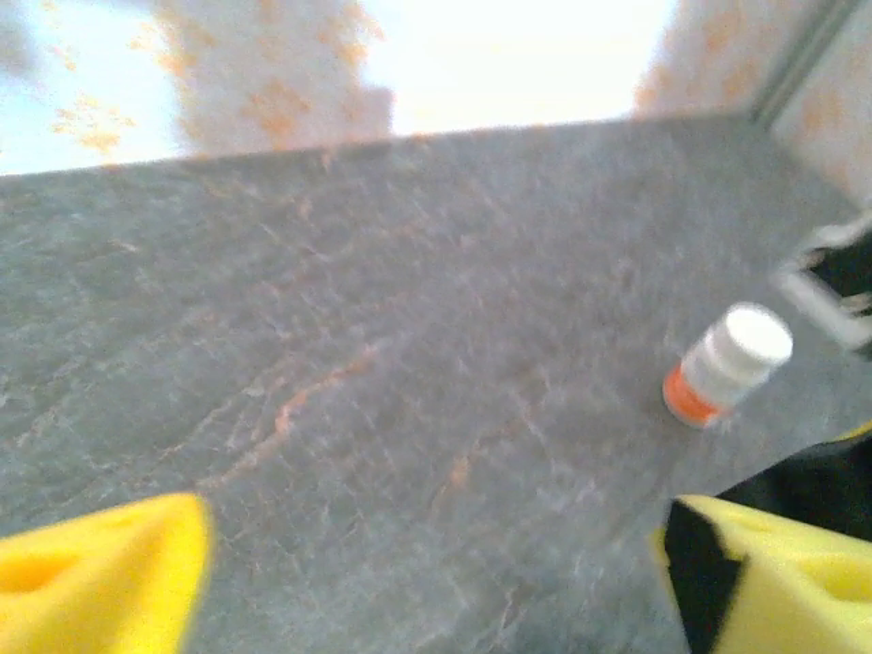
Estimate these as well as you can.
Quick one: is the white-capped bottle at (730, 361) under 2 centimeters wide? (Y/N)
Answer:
N
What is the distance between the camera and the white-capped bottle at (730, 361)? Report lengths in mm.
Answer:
About 326 millimeters
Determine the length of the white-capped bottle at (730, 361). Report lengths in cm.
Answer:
About 9.3 centimeters
